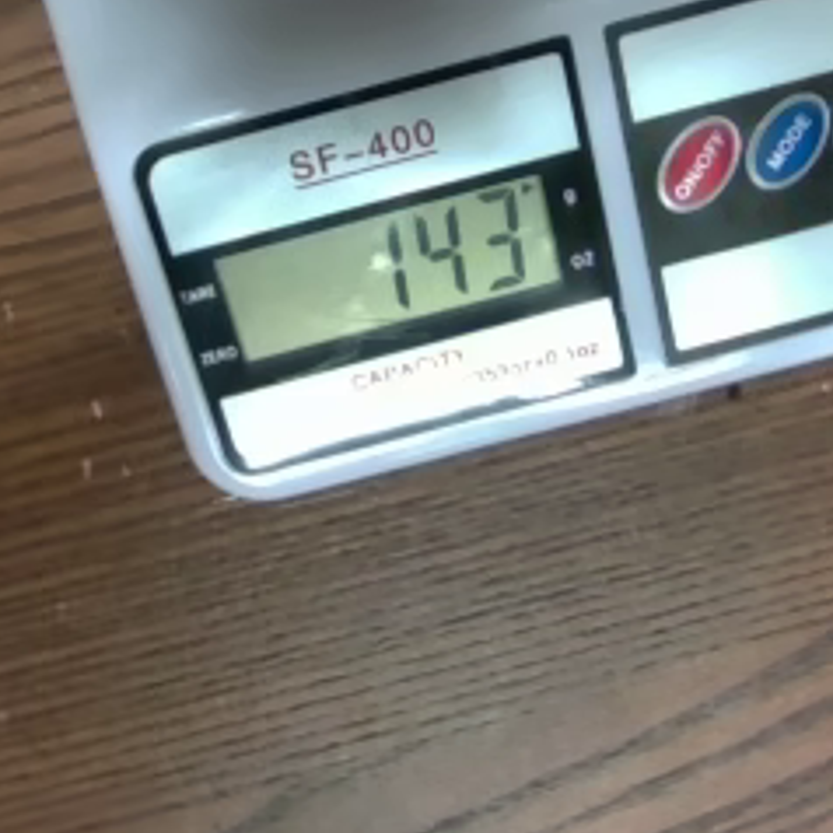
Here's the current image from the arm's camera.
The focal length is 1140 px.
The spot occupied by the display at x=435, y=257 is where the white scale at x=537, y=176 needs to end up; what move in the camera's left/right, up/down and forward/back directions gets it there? 1.6 centimetres left, 1.2 centimetres down, 0.3 centimetres forward
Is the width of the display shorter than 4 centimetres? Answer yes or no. yes
